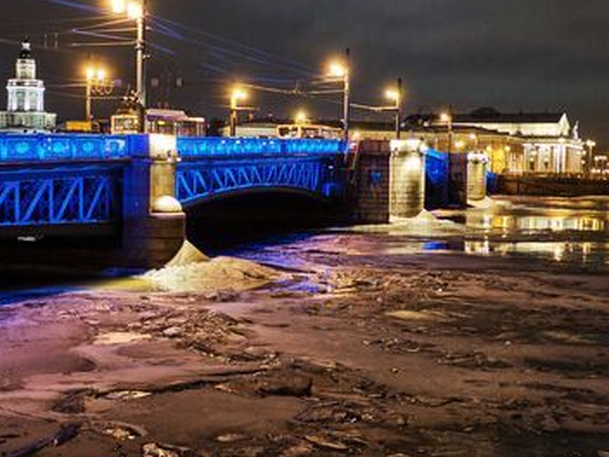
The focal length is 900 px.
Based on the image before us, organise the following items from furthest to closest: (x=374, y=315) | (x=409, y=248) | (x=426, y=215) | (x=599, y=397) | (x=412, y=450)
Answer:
(x=426, y=215) → (x=409, y=248) → (x=374, y=315) → (x=599, y=397) → (x=412, y=450)

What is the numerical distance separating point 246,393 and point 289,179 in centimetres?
4173

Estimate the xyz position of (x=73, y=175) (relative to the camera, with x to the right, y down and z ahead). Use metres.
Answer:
(-7.68, -1.75, 29.51)

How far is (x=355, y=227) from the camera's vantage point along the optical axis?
62.2 m

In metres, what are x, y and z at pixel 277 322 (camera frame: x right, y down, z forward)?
(-0.68, 2.37, 22.78)

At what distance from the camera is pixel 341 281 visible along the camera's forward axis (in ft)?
105

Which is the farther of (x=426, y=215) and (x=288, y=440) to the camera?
(x=426, y=215)

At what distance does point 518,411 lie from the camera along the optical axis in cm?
1484

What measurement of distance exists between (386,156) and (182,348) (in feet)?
161

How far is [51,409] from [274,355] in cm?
565

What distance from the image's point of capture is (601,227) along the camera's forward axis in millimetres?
65480

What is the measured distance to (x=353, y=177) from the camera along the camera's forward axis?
2623 inches

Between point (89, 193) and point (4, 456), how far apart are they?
817 inches

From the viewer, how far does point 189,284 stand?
29069mm

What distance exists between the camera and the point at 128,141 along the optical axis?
31.4 m

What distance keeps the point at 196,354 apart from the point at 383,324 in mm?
6041

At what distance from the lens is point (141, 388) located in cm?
1563

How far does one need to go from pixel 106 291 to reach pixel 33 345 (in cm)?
840

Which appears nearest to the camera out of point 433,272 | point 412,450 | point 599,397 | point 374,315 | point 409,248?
point 412,450

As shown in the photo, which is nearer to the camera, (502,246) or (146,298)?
(146,298)

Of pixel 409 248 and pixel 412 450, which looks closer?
pixel 412 450

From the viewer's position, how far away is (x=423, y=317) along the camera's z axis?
24.3 meters

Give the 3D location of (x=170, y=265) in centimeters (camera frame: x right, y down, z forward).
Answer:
(-471, 131, 3147)
